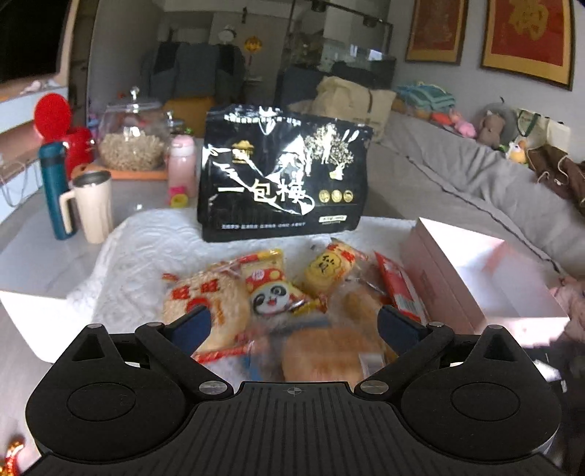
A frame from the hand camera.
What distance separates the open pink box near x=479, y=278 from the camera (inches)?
14.9 inches.

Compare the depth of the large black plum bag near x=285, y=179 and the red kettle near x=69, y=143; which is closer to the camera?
The large black plum bag.

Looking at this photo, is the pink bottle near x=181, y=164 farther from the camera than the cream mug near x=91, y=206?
Yes.

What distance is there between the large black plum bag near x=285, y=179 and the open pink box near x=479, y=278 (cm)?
35.1 centimetres.

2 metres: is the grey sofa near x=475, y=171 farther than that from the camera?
No.

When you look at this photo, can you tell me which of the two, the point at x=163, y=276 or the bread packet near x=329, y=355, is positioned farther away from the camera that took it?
The point at x=163, y=276.

